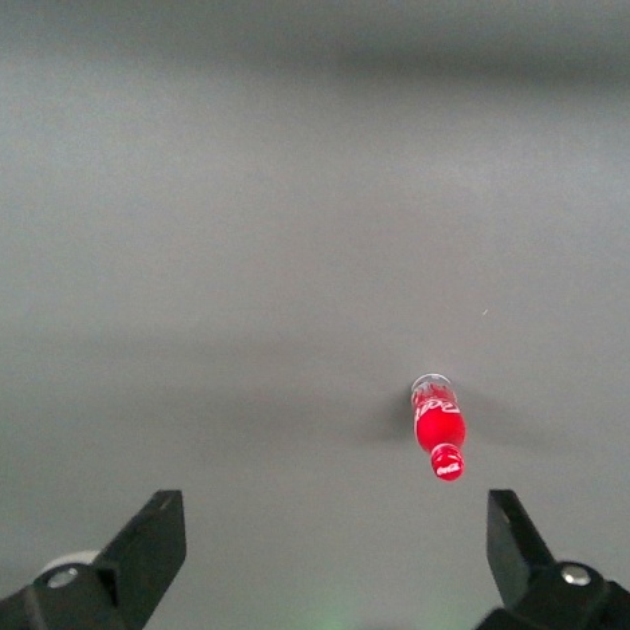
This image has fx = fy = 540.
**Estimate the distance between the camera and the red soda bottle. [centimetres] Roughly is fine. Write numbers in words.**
fifty-one centimetres

